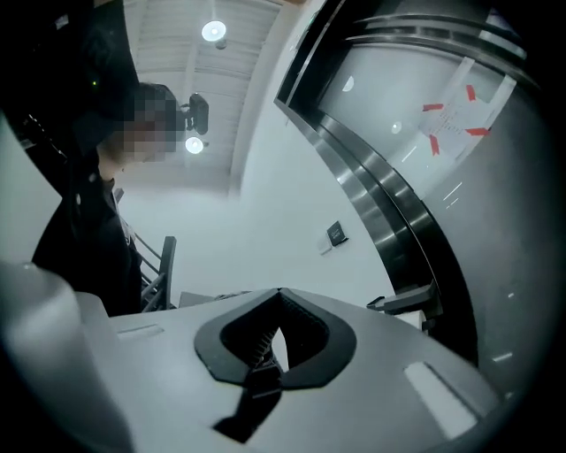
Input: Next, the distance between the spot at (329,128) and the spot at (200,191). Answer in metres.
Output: 4.669m
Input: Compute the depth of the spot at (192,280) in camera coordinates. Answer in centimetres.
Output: 279.2cm
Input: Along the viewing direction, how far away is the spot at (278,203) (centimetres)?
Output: 126.2cm
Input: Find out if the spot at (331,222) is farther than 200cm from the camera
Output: nope
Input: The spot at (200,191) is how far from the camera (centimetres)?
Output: 419.7cm
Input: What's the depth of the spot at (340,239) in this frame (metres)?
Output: 0.558m
